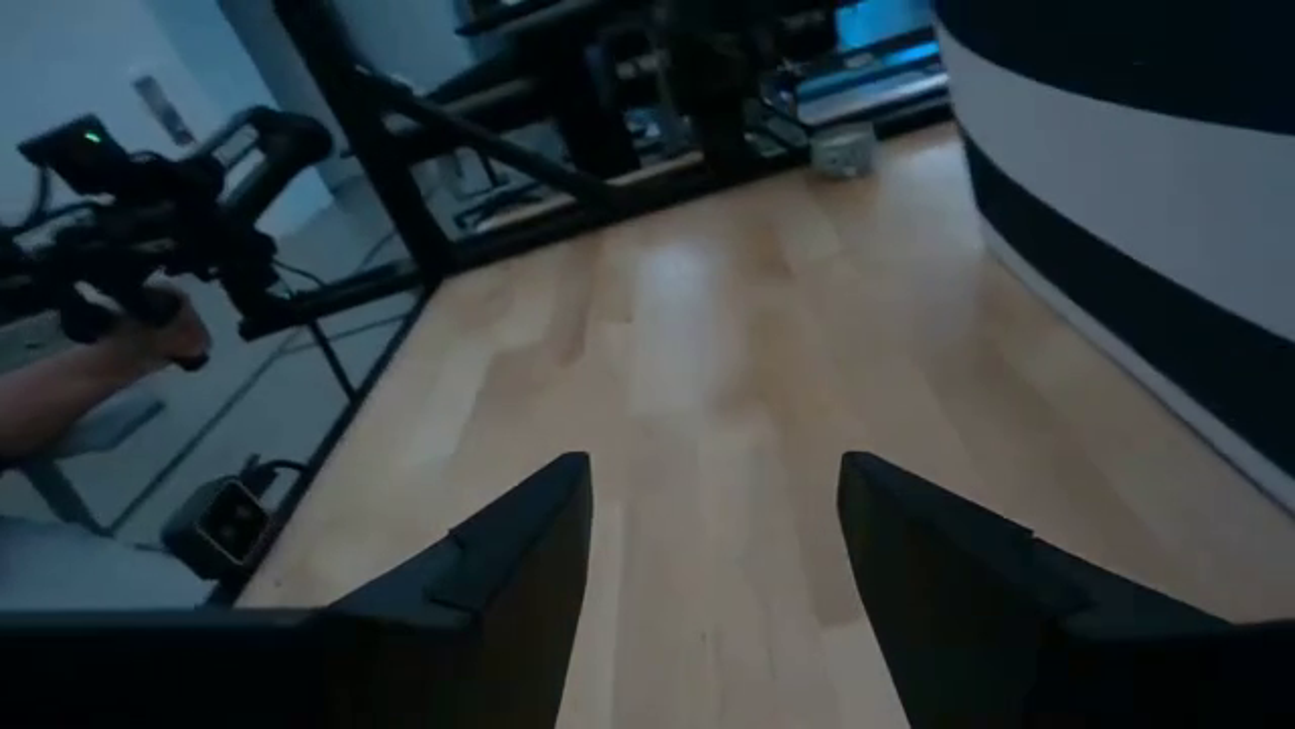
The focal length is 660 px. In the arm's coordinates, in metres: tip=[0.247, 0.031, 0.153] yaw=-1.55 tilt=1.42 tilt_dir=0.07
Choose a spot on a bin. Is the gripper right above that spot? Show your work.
Bin: at (1134, 183)
Spot straight below the gripper: below the picture
Gap right in the picture ≈ 0.153 m
Gap up in the picture ≈ 0.141 m
Picture right, in the arm's axes = (cos(yaw), sin(yaw)) = (cos(-1.55), sin(-1.55)) = (0.021, -1.000)
Picture up, in the arm's axes = (-sin(yaw), cos(yaw)) = (1.000, 0.021)
Move = gap right · picture right + gap up · picture up = 0.153 · (0.021, -1.000) + 0.141 · (1.000, 0.021) = (0.144, -0.150) m
Goal = tip + move = (0.247, 0.031) + (0.144, -0.150) = (0.391, -0.119) m
Length of the move = √(0.144² + (-0.150)²) = 0.208 m
Lined up (within 0.02 m)? 0.208 ≥ 0.02, so no
